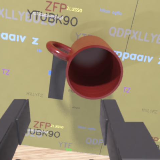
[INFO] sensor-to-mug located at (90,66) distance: 14 inches
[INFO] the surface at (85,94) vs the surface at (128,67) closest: the surface at (85,94)
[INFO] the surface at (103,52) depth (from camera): 13 inches
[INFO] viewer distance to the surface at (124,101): 15 inches
